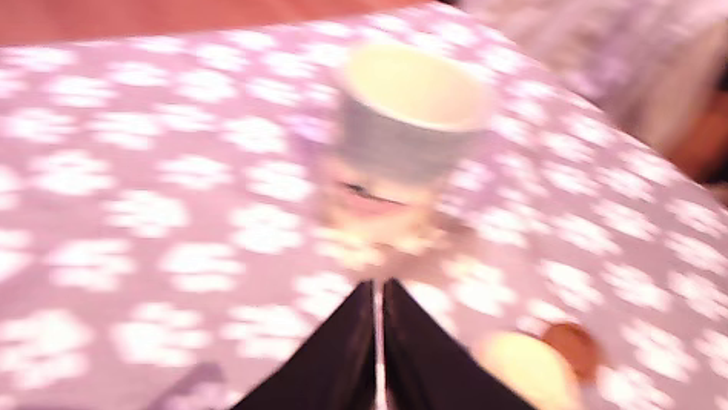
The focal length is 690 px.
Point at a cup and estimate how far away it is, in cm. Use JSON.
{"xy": [433, 126], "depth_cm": 31.6}
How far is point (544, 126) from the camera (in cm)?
50.9
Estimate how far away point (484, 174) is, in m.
0.43
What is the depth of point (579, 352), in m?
0.29
